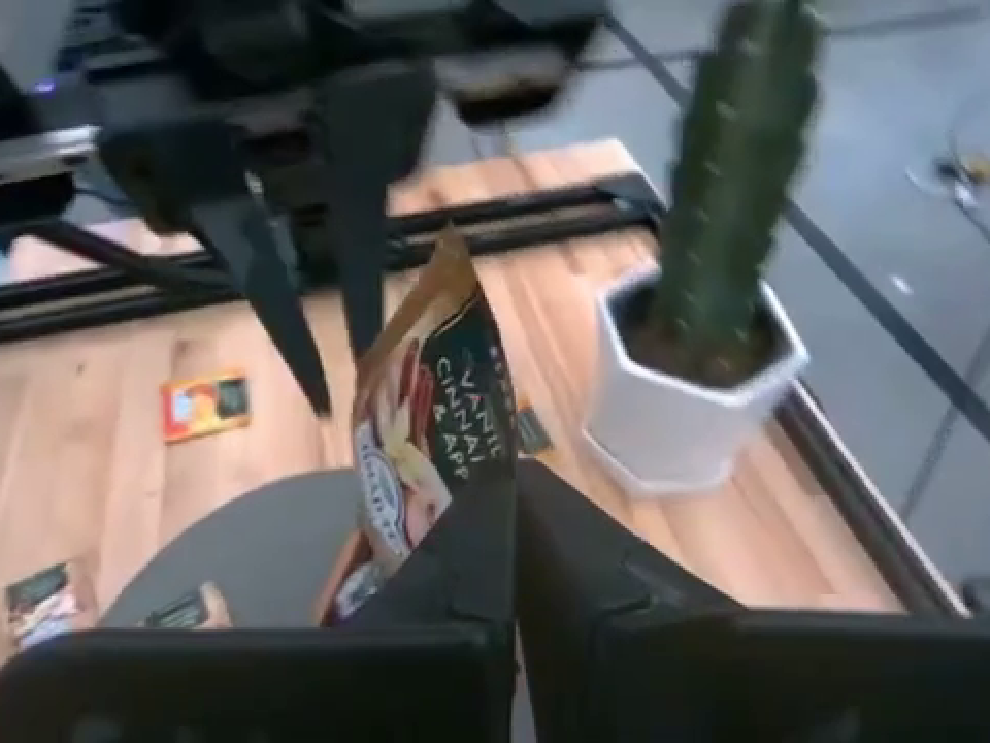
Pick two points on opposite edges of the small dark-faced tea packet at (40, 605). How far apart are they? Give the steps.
Physical size ~ 6.4 cm
Edge pixels: (3, 618), (91, 590)
Apparent size = sqrt((91 - 3)**2 + (618 - 590)**2) = 92 px
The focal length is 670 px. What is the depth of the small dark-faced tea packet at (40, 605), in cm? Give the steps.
Depth = focal length * physical size / apparent size = 670 * 6.4 / 92 = 46.6 cm
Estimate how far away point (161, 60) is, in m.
0.158
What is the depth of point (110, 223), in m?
0.788
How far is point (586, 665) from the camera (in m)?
0.065
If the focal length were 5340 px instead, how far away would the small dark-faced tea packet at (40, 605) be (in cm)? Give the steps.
Depth = focal length * physical size / apparent size = 5340 * 6.4 / 92 = 371.5 cm
